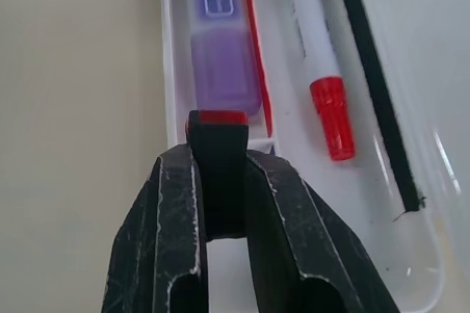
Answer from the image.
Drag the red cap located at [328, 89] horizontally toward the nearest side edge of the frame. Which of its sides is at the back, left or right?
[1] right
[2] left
2
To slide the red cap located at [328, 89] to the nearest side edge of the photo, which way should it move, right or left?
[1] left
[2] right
2
